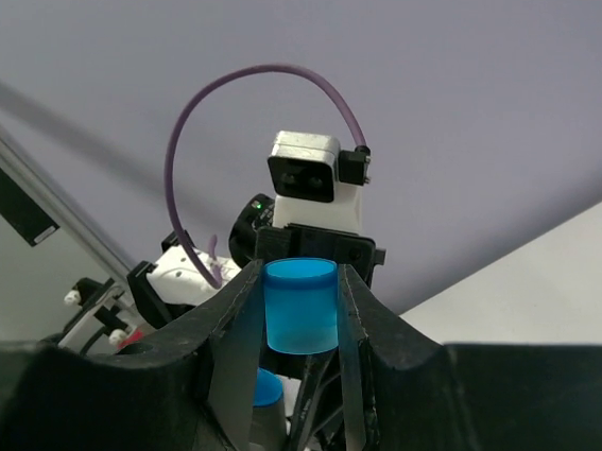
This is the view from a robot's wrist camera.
Along the camera's viewing axis, the surface at (7, 325) is 238 centimeters out.
The cap at (302, 307) sits 13 centimeters from the camera.
From the camera's viewpoint, the farther of the surface at (159, 32) and the surface at (310, 173) is the surface at (159, 32).
The distance from the camera to the surface at (535, 67) minus the distance to the surface at (346, 215) comes out to 43 centimeters.
